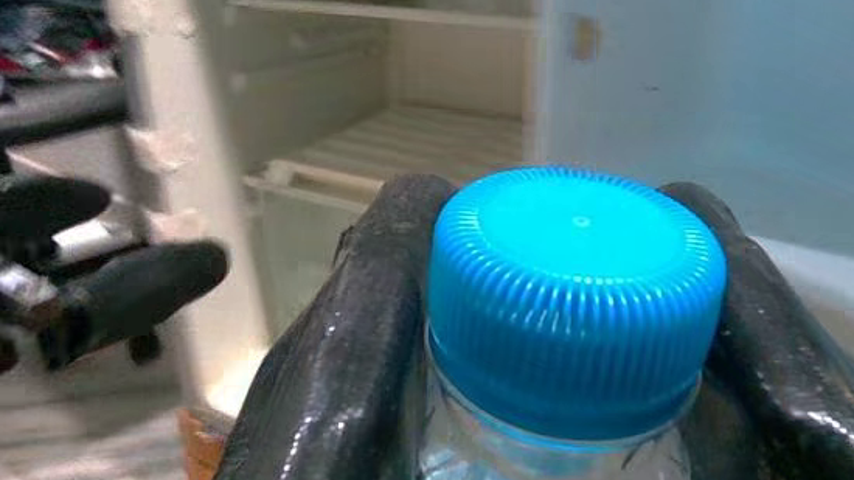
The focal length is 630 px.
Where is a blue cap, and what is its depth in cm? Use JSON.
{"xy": [578, 280], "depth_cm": 5.9}
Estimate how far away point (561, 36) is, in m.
0.22
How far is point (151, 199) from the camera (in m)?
0.58
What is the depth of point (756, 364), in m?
0.06
